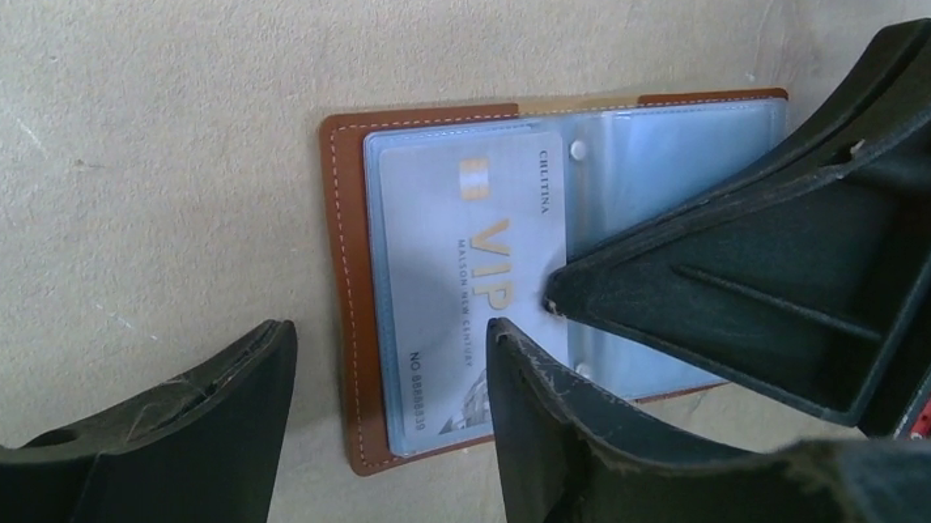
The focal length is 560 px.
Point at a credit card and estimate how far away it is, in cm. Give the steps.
Location: (464, 186)
Edges: (462, 131), (485, 434)
Size in the image = sqrt((485 - 462)^2 + (434 - 131)^2) = 304 px
Real size: about 9.1 cm
Depth = focal length * real size / size in the image = 560 * 9.1 / 304 = 16.8 cm
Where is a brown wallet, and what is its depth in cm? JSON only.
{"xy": [345, 127], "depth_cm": 14.7}
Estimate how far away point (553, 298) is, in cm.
16.5
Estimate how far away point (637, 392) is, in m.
0.19
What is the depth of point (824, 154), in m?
0.14
